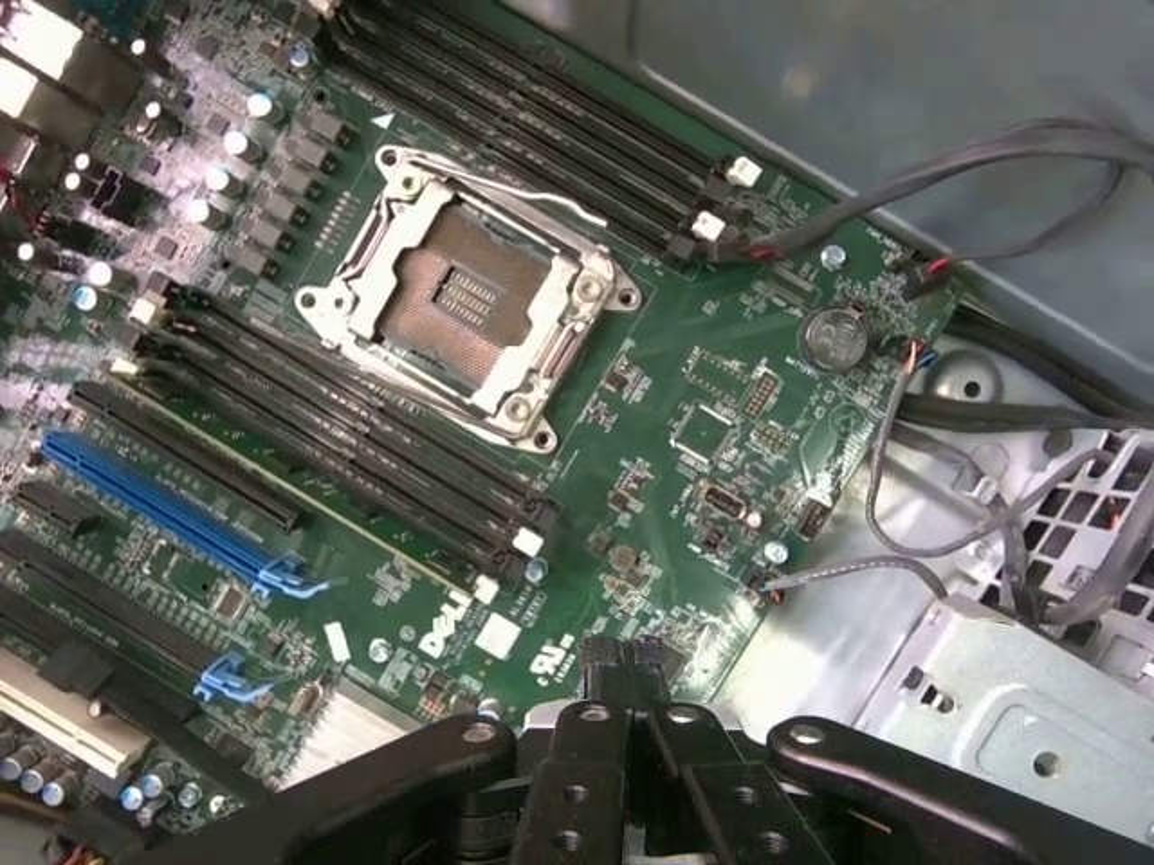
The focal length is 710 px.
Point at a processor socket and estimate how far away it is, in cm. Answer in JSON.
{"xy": [466, 298], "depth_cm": 24.2}
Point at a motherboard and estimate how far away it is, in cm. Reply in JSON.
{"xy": [390, 400], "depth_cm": 24.5}
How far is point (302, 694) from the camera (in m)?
0.25
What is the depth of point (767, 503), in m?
0.24
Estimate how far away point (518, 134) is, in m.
0.24
